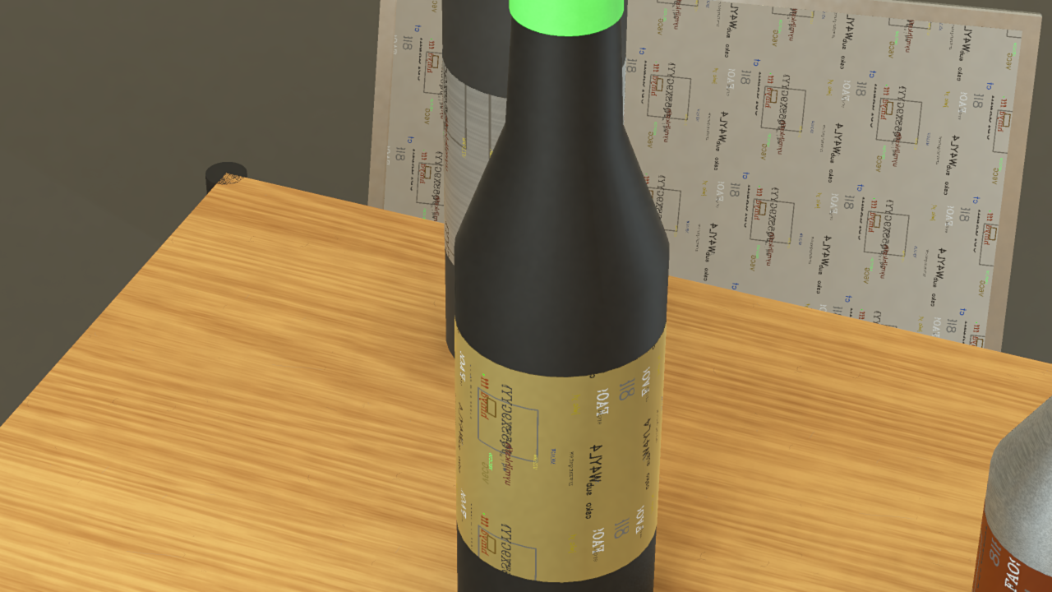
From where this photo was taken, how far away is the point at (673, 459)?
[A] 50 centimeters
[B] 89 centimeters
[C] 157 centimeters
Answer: [B]
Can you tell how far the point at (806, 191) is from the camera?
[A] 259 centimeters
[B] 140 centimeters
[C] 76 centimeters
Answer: [B]
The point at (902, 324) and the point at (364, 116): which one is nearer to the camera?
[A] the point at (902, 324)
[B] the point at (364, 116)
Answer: [A]
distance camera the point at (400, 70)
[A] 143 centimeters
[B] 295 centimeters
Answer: [A]
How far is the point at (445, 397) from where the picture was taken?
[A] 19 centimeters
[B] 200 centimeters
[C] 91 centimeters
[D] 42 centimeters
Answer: [C]
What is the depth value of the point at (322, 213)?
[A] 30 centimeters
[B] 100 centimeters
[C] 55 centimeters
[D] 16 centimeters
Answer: [B]
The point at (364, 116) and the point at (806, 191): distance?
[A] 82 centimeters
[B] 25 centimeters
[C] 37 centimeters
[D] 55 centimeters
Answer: [C]
